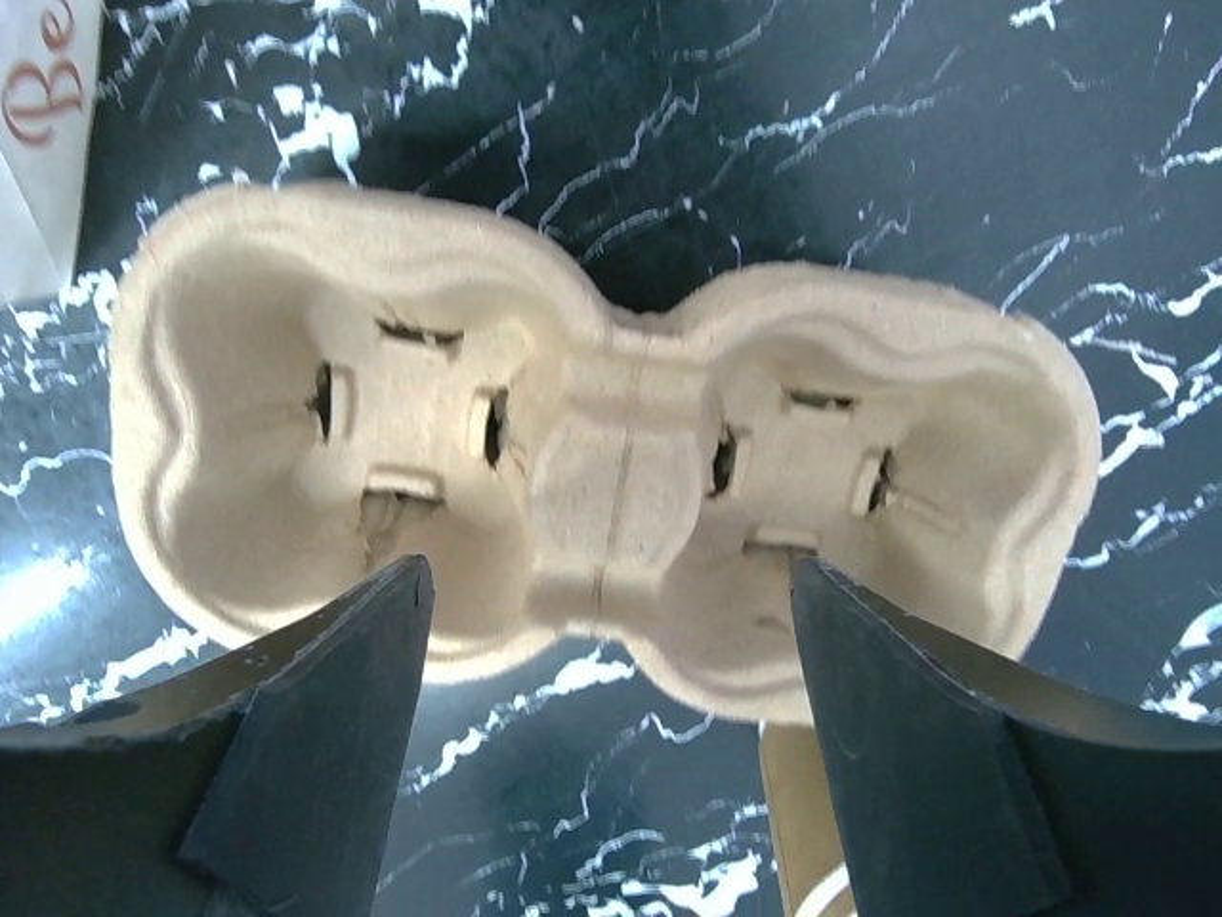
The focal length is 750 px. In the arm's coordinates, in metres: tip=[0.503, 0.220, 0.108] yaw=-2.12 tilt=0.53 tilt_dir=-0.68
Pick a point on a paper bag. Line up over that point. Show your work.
Paper bag: pixel (48, 37)
Where the gripper would land: (603, 518)
Offset right in the picture ≈ -0.123 m
Offset up in the picture ≈ 0.105 m
Picture right, in the arm's axes = (cos(yaw), sin(yaw)) = (cos(-2.12), sin(-2.12)) = (-0.522, -0.853)
Picture up, in the arm's axes = (-sin(yaw), cos(yaw)) = (0.853, -0.522)
Move = offset right · picture right + offset up · picture up = -0.123 · (-0.522, -0.853) + 0.105 · (0.853, -0.522) = (0.154, 0.050) m
Target = tip + move = (0.503, 0.220) + (0.154, 0.050) = (0.657, 0.270) m
Distance to move = √(0.154² + 0.050²) = 0.162 m
Lined up already (within 0.02 m)? 0.162 ≥ 0.02, so no
